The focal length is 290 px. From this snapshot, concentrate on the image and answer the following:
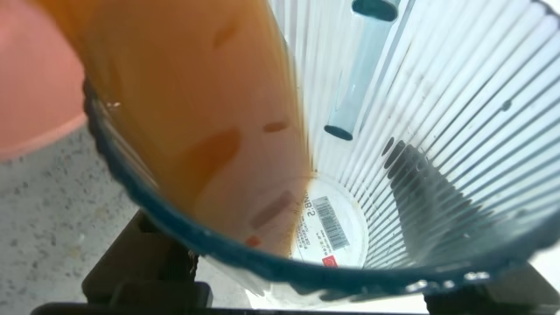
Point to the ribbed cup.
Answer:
[420, 139]

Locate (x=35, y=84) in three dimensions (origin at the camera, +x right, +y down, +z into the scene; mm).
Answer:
(-116, -36, 134)

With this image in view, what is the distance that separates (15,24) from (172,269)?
0.134 metres

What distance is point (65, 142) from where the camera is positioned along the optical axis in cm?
15.2

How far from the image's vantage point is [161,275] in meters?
0.073

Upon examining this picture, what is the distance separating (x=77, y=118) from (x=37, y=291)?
94mm

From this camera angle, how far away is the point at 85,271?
173 mm

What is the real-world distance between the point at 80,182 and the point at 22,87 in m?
0.057

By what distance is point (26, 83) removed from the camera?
0.430 feet

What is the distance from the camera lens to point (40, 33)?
131 mm

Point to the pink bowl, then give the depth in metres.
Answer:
[36,87], 0.135 metres

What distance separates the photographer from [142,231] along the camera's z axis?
3.16 inches

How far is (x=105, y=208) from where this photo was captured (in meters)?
0.180

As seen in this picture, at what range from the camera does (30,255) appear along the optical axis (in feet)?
0.469

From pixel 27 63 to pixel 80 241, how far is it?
10.1cm

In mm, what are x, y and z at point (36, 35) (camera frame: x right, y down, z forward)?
(-112, -58, 130)
